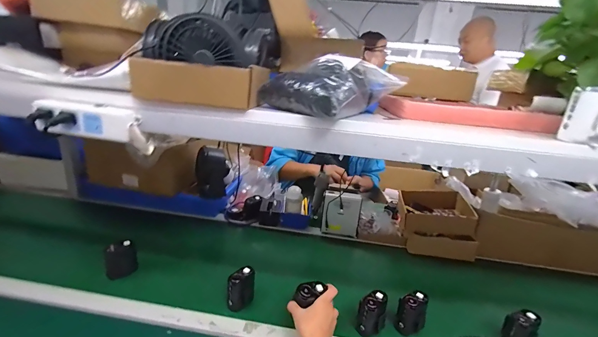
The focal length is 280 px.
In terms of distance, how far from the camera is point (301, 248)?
36.95 inches

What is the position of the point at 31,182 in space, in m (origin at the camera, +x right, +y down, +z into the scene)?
(-0.987, 0.053, 1.001)

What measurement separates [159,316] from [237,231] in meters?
0.39

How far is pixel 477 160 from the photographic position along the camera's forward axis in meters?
0.44

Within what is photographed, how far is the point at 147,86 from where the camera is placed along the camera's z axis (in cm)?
46.2

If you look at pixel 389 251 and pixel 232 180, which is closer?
pixel 389 251

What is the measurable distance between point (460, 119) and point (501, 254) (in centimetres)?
70.5

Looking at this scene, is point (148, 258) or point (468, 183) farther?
point (468, 183)

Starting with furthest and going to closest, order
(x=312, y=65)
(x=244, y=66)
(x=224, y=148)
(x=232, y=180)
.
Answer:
(x=232, y=180) → (x=224, y=148) → (x=312, y=65) → (x=244, y=66)

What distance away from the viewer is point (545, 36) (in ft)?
1.71

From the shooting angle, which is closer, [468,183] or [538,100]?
[538,100]

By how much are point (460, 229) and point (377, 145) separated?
1.981ft

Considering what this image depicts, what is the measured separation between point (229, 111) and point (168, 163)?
550 millimetres

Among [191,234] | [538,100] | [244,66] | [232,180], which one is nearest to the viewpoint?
[244,66]

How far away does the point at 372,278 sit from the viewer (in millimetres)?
873

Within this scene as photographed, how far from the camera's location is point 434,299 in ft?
2.62

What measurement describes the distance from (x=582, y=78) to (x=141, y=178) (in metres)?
1.06

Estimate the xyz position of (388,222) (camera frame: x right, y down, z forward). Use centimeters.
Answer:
(33.1, 20.0, 102.2)

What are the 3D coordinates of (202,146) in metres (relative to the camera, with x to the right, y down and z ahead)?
(-0.333, -0.074, 0.943)

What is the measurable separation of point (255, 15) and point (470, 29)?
5.651 ft

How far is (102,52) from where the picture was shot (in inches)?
26.51

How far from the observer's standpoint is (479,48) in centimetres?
176.5

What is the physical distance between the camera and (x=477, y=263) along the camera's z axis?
94.1 cm
